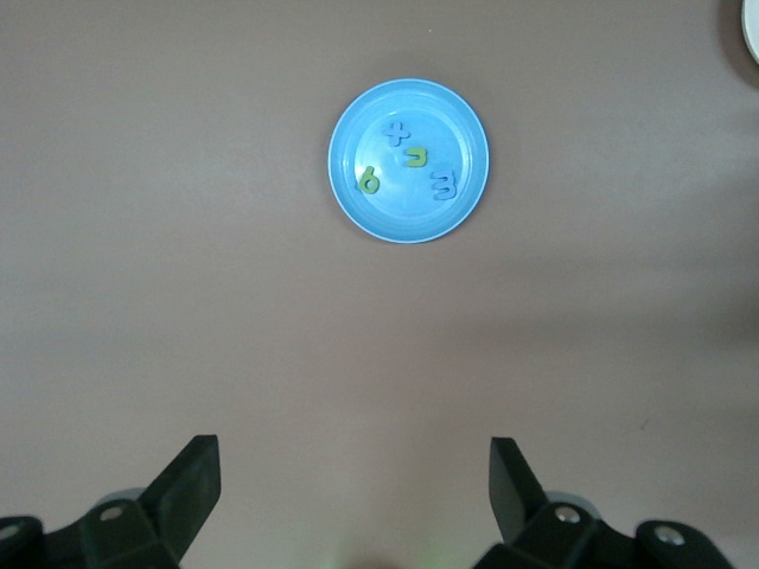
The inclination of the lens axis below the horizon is 81°.
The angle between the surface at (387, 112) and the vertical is 80°.
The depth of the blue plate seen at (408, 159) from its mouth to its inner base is 1.8 centimeters.
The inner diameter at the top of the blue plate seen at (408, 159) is 18.7 centimeters.
